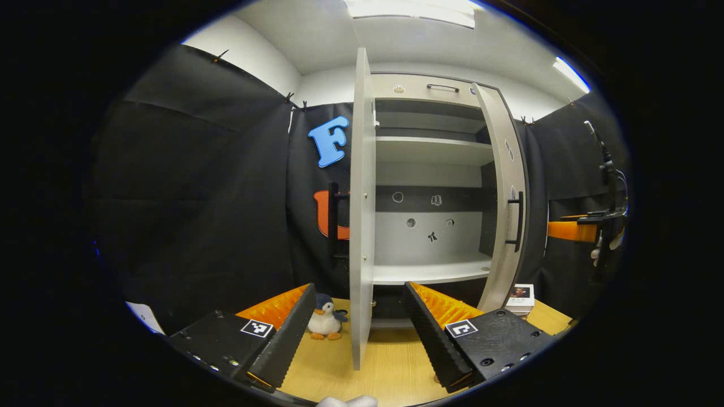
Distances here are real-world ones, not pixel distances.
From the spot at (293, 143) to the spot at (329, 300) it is 99 cm.
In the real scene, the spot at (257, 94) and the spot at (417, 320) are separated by 112 cm, point to point.
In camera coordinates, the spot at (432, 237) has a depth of 67 cm.
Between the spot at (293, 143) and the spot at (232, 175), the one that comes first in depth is the spot at (232, 175).
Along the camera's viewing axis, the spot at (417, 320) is 10 cm out.
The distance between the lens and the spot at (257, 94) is 66 cm.
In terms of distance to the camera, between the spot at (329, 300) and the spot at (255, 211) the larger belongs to the spot at (255, 211).
